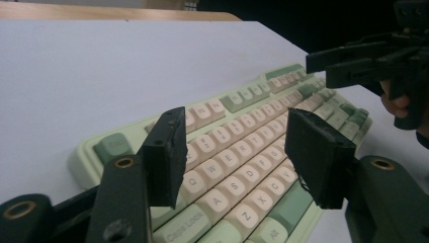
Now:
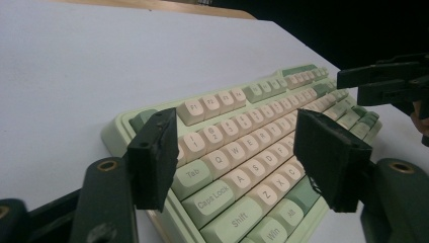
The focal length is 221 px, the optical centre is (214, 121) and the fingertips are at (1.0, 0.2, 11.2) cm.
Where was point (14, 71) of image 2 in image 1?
out of view
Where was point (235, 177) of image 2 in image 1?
[211, 200]
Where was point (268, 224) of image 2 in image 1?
out of view
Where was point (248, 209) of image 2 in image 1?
[225, 235]
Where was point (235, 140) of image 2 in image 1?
[212, 156]
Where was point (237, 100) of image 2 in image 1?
[214, 112]
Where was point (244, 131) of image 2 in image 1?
[222, 145]
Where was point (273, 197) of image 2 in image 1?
[254, 219]
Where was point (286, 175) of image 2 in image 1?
[269, 191]
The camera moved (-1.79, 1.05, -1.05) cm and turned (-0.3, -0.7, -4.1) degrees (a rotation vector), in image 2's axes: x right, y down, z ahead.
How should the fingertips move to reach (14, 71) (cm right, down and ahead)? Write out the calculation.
Match in image 1: out of view, so can't triangulate
Estimated depth ~ 18.0 cm
Right of the camera ~ -16.5 cm
Down from the camera ~ -4.2 cm
Offset = (right, down, depth) - fingertips = (-16.5, -4.2, 18.0) - (1.0, 0.2, 11.2) = (-17.5, -4.4, 6.8) cm
Between the fingers? no
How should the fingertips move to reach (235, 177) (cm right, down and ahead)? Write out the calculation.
Match in image 1: (211, 200)
Lens distortion: small
Without the rotation = (211, 200) rotated by (0.3, 0.7, 4.1) degrees = (208, 198)
Parallax in x = 208 - 235 = -27 px
Pixels from centre = 208 - 214 = -6 px
Depth = (focal length * move right - pixels from centre * move ahead) / parallax = (221 * (-1.79) - (-6) * (-1.05)) / (-27) = (-395.59 - 6.3) / (-27) = -401.89 / (-27) = 14.9 cm
Right of the camera = (x - centre x) * depth / focal length = (235 - 214) * 14.9 / 221 = 1.4 cm
Down from the camera = (y - centre y) * depth / focal length = (177 - 121) * 14.9 / 221 = 3.8 cm
Offset = (right, down, depth) - fingertips = (1.4, 3.8, 14.9) - (1.0, 0.2, 11.2) = (0.4, 3.6, 3.7) cm
Between the fingers? no
